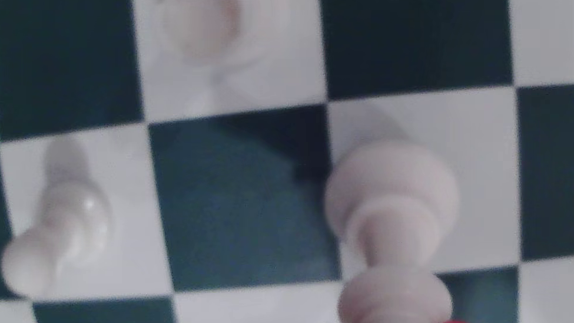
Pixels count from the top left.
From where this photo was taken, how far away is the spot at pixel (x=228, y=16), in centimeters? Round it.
approximately 11 cm

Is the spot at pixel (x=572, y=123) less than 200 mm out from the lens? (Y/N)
Y

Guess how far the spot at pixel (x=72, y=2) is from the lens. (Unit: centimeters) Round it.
approximately 14 cm

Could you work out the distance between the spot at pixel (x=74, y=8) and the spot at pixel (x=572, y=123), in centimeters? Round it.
approximately 11 cm

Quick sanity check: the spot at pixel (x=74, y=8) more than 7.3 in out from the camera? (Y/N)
N

